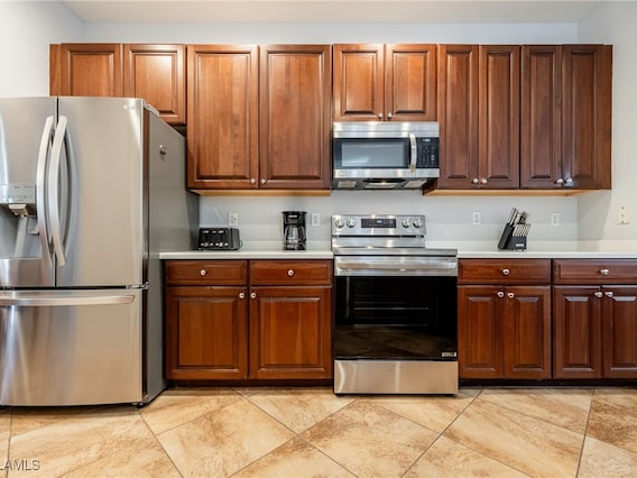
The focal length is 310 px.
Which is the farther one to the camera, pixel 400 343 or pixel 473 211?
pixel 473 211

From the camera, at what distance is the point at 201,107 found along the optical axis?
2276 millimetres

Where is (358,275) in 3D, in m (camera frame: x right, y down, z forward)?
(0.25, 0.23, 1.96)

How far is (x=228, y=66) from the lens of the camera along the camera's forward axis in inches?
89.2

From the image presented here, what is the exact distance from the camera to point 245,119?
89.7 inches

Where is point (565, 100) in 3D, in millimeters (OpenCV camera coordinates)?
(1781, -997, 2241)

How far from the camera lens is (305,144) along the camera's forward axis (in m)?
2.27

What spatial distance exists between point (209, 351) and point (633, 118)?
10.5ft

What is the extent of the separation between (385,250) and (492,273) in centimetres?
71

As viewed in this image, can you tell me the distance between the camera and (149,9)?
2.46 m

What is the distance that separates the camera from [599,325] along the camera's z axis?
196 cm

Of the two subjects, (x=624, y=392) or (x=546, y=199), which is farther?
(x=546, y=199)

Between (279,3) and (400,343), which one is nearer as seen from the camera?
(400,343)

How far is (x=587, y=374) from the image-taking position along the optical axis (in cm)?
196

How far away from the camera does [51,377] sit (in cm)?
173

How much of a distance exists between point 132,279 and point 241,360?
804mm

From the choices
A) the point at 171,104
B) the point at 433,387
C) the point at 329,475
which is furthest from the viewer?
the point at 171,104

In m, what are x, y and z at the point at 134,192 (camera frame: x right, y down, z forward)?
(-1.04, -0.26, 1.77)

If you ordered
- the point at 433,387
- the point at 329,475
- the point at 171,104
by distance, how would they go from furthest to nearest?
the point at 171,104
the point at 433,387
the point at 329,475

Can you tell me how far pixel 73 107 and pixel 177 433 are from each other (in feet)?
5.99

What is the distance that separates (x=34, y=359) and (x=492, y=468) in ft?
7.75

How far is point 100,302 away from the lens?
1734 mm

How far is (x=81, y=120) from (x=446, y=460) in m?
2.51
